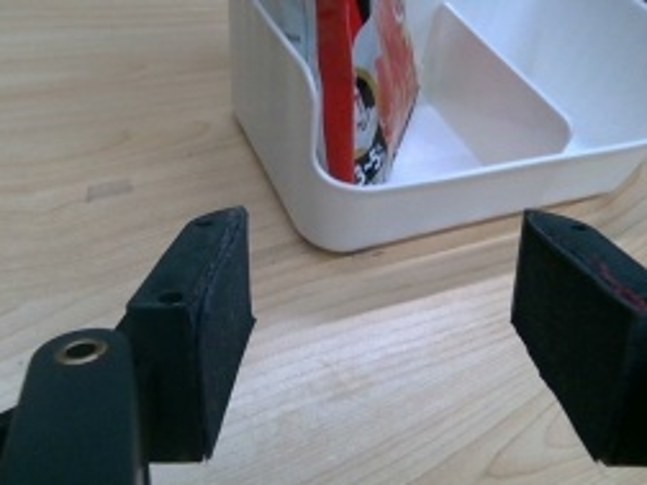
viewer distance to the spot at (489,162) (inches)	12.7
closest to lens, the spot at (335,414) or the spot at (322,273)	spot at (335,414)
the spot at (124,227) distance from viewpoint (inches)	9.9
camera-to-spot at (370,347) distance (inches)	9.2
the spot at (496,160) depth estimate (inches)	12.5
